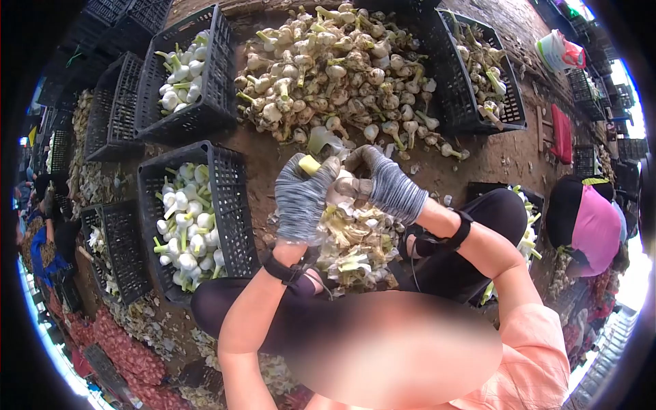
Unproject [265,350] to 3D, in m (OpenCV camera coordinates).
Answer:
(-0.290, 0.584, 0.687)

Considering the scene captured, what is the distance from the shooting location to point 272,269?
26.4 centimetres

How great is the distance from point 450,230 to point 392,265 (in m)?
0.340

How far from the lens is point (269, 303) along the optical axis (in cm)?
26.8

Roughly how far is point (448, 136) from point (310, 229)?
69.6 centimetres

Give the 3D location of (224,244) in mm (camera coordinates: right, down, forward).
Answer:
(-275, 89, 467)

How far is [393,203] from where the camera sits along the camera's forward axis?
258 mm

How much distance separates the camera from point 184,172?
1.719 feet

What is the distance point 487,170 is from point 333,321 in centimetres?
91.1

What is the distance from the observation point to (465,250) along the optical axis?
0.894ft

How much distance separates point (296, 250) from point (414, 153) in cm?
59.2

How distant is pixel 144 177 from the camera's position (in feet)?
1.435

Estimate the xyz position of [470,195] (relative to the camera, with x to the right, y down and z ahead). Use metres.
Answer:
(0.558, -0.054, 0.739)

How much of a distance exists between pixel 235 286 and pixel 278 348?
58.2 centimetres

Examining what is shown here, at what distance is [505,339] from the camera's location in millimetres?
158

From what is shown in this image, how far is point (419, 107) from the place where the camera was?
2.210 ft

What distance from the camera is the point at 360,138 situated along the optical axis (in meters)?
0.670
